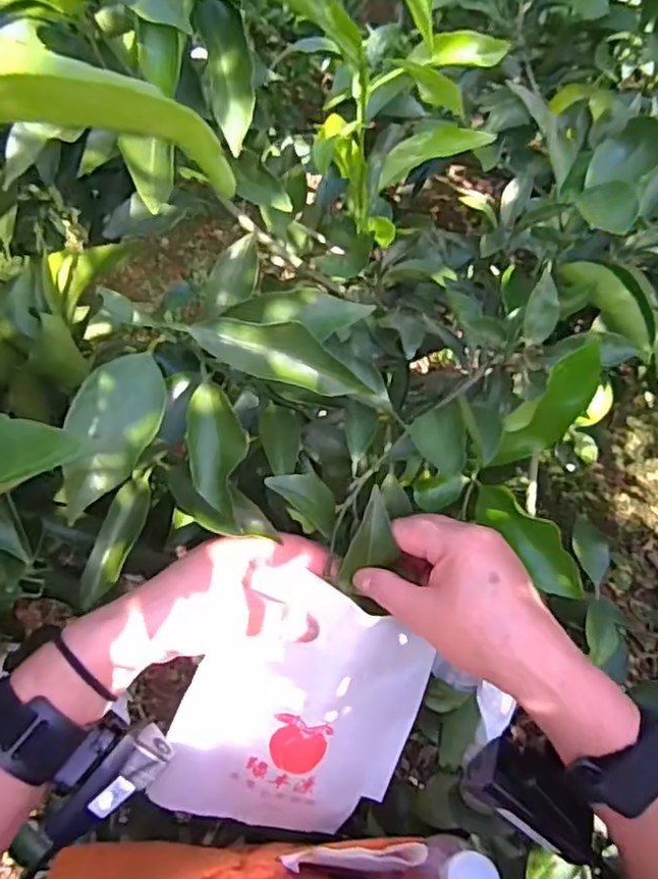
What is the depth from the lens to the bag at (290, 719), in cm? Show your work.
Edge pixels: (320, 577), (217, 819)
Real size parallel to the image plane ≈ 17.7 cm
Size in the image = √((320 − 217)² + (819 − 577)²) = 263 px
Focal length ≈ 650 px
Distance from the camera = focal length × real size ÷ size in the image = 650 × 17.7 ÷ 263 = 43.7 cm
